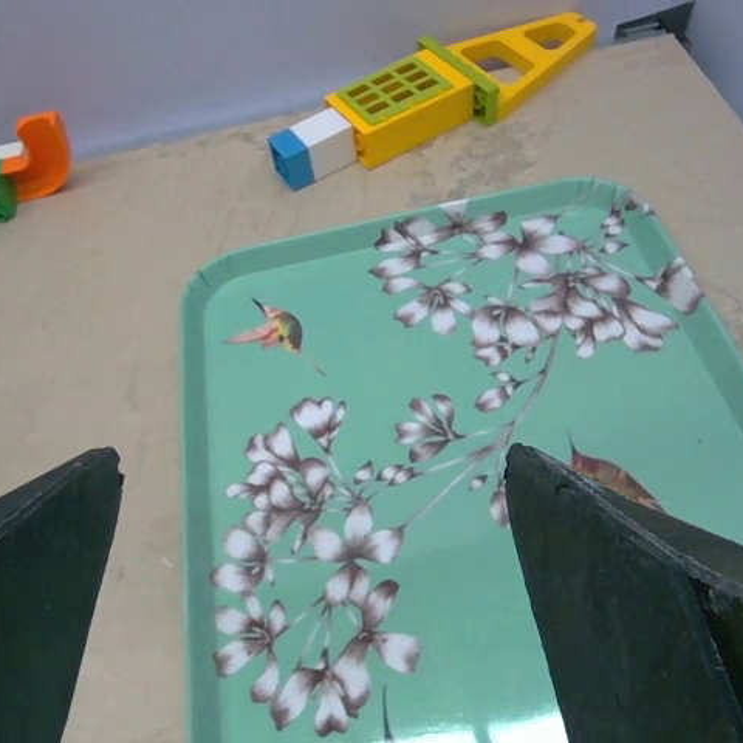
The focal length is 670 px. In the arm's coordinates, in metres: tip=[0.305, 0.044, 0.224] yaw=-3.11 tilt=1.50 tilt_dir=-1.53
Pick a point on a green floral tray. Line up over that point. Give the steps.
Green floral tray: at (414, 339)
Spot straight below the gripper: (393, 717)
Error right in the picture ≈ 0.031 m
Error up in the picture ≈ 0.206 m
Picture right, in the arm's axes = (cos(yaw), sin(yaw)) = (cos(-3.11), sin(-3.11)) = (-1.000, -0.032)
Picture up, in the arm's axes = (-sin(yaw), cos(yaw)) = (0.032, -1.000)
Move = error right × picture right + error up × picture up = 0.031 × (-1.000, -0.032) + 0.206 × (0.032, -1.000) = (-0.024, -0.207) m
Goal = tip + move = (0.305, 0.044) + (-0.024, -0.207) = (0.281, -0.163) m
Distance to move = √((-0.024)² + (-0.207)²) = 0.208 m
Lined up already (within 0.02 m)? 0.208 ≥ 0.02, so no
